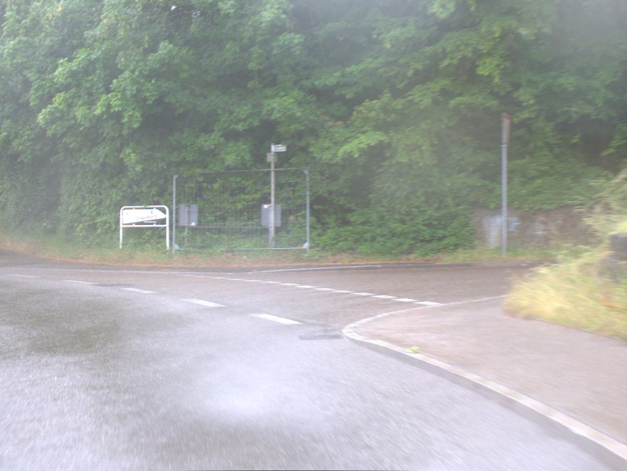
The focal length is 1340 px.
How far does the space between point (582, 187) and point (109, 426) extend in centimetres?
2141

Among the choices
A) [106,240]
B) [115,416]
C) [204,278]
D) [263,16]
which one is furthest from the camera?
[106,240]

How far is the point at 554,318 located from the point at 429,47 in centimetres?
1568

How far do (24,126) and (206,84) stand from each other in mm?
6511

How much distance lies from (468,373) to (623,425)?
3.03 m

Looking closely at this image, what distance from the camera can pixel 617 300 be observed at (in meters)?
14.8

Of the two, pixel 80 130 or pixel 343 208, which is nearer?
pixel 343 208

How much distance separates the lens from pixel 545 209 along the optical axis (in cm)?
2920

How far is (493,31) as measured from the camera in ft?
92.5

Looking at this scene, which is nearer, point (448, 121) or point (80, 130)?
point (448, 121)

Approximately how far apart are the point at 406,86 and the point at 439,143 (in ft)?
8.32

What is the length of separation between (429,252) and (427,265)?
1.71 m

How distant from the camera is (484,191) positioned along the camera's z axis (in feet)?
96.1

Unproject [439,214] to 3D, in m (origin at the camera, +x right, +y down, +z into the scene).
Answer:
(2.75, -0.46, 29.41)

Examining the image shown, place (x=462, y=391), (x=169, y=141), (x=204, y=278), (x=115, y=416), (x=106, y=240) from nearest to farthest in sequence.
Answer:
1. (x=115, y=416)
2. (x=462, y=391)
3. (x=204, y=278)
4. (x=169, y=141)
5. (x=106, y=240)

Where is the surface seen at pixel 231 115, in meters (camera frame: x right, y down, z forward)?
(-1.87, -2.70, 30.46)

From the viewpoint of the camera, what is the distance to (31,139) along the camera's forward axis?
34.6 metres

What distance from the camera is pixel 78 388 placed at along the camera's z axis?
11.0 metres

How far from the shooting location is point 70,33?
34.7 meters

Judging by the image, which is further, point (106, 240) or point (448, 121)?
point (106, 240)

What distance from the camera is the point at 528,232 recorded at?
2914 cm

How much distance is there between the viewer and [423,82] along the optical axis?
103 feet

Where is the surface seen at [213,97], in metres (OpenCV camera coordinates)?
(-2.26, -3.10, 30.37)
